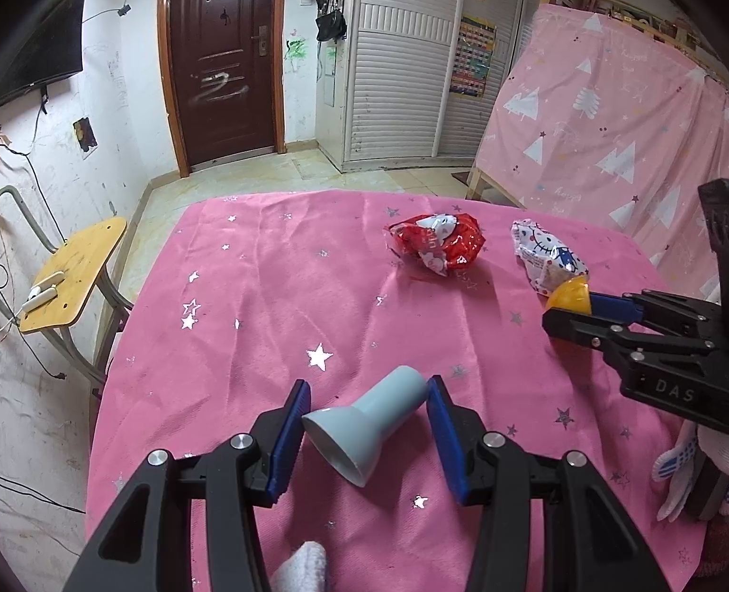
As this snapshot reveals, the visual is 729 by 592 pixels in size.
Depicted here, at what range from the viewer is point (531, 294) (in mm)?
188

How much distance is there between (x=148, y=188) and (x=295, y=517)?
2.487 m

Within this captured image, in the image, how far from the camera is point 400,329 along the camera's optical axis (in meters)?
0.159

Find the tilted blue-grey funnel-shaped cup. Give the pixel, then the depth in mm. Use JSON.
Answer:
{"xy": [365, 427], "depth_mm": 90}

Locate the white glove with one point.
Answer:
(301,576)

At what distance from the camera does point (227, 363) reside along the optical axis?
0.135m

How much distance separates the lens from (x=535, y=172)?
1.229m

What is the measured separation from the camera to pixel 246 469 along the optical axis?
6.4cm

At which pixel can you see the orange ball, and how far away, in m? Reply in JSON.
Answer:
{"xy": [568, 295], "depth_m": 0.141}

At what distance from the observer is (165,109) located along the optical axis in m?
1.421

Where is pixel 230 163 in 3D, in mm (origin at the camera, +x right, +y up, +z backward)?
(-1079, 1092, -2006)

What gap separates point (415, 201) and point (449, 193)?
176.9 centimetres

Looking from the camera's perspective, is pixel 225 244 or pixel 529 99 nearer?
pixel 225 244

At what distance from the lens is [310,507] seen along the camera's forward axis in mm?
94

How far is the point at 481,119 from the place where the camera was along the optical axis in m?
1.943

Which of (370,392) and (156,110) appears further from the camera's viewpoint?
(156,110)

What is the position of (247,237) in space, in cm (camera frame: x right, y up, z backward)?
(-8.6, 4.4, -20.1)

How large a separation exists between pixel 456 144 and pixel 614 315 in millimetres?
2368

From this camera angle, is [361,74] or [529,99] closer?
[529,99]

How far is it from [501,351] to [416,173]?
6.818 feet
